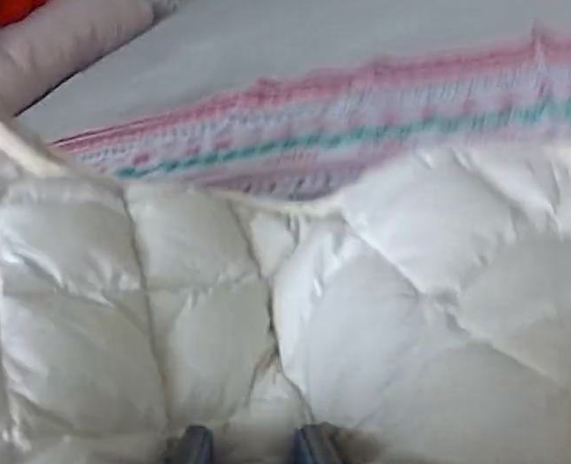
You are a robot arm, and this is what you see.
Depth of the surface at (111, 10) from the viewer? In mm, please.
1258 millimeters
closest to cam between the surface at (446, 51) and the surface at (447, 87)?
the surface at (447, 87)
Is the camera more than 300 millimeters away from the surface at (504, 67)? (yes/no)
yes
